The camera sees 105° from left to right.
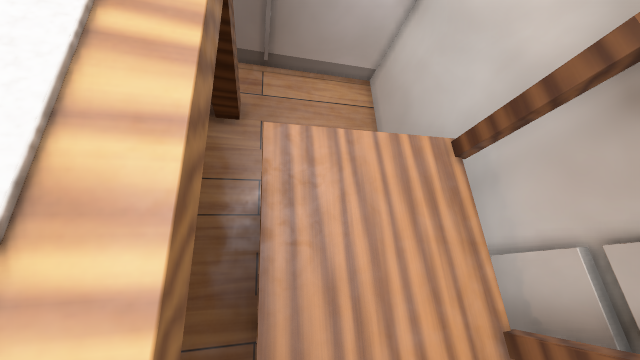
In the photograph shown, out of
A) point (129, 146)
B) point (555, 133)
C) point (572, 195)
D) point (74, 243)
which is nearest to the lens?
point (74, 243)

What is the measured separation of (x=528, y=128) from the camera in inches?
19.71

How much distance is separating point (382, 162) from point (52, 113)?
1.499 feet

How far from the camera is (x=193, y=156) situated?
0.566ft

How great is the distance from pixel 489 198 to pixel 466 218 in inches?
5.10

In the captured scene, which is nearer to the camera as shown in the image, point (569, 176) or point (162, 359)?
point (162, 359)

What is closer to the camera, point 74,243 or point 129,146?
point 74,243

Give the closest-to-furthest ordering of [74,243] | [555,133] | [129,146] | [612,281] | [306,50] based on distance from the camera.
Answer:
[74,243] → [129,146] → [612,281] → [555,133] → [306,50]

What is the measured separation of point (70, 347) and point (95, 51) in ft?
0.553

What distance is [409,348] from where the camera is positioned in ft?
1.277

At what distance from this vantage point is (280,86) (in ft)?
3.609

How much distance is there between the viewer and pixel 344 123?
1112 mm

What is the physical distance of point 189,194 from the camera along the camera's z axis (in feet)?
0.543

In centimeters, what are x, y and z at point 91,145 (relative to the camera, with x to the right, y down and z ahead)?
(-12.9, -1.9, 14.0)

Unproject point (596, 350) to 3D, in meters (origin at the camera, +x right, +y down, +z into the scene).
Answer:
(0.360, 0.222, 0.323)

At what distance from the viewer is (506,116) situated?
1.451ft

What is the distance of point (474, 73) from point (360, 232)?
0.523 m

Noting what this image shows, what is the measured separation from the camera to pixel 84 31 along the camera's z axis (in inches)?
6.44

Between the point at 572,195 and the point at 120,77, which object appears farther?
the point at 572,195

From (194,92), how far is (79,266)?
117 millimetres

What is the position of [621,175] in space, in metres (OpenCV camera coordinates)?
(0.450, -0.007, 0.370)

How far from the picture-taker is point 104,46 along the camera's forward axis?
0.163m

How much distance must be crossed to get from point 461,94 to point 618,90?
1.041ft
